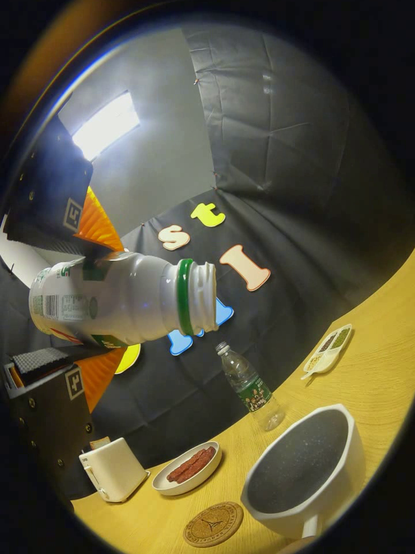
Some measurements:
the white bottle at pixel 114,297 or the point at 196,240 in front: the white bottle at pixel 114,297
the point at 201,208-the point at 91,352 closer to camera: the point at 91,352
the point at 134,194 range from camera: 47.3 in
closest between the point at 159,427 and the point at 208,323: the point at 208,323
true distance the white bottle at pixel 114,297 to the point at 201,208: 49.3 in
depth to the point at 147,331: 3.6 in
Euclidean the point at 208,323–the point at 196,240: 39.6 in
